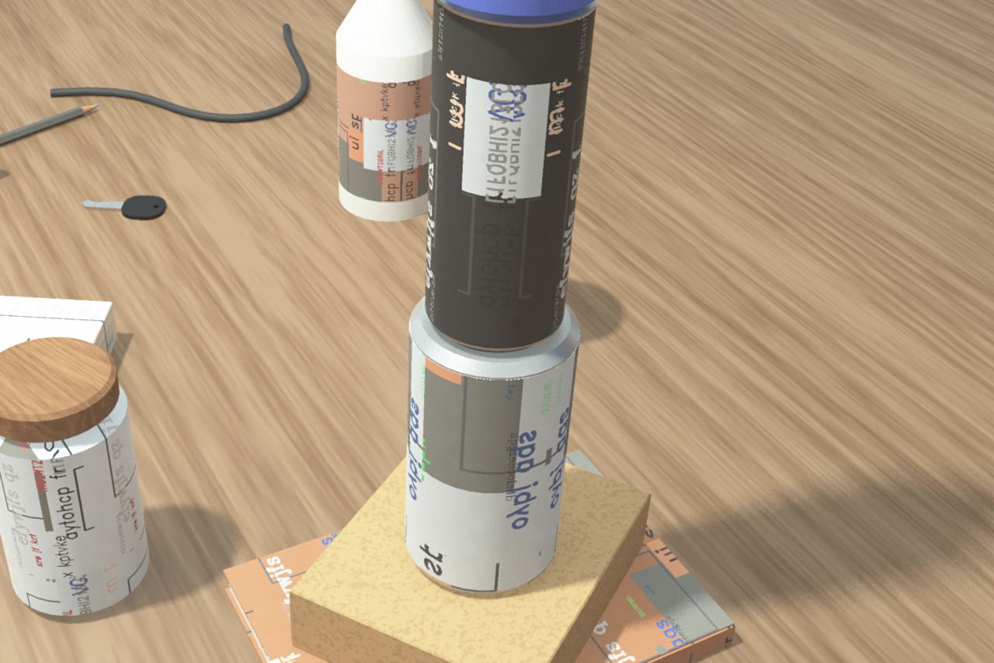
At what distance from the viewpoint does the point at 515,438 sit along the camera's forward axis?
0.496m

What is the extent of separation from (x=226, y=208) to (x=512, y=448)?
0.447m

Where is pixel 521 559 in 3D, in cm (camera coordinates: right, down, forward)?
(1.0, 9.4, 53.8)

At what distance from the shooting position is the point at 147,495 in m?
0.656

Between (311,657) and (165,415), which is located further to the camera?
(165,415)

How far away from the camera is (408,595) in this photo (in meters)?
0.546

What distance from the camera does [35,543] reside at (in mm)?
557

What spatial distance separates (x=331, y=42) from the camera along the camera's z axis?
1113 millimetres

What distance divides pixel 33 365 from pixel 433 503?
178 mm

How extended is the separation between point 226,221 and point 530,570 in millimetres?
415

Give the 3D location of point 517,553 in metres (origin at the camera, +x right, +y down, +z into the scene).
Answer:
(0.008, 0.091, 0.535)

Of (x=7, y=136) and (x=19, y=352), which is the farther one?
(x=7, y=136)

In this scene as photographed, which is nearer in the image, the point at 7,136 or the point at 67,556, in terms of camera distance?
the point at 67,556

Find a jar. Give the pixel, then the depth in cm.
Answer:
(68, 478), 53.8 cm

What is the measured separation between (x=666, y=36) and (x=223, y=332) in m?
0.568

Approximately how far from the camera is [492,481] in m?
0.508

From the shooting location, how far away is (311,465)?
680mm

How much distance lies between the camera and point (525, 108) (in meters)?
0.421
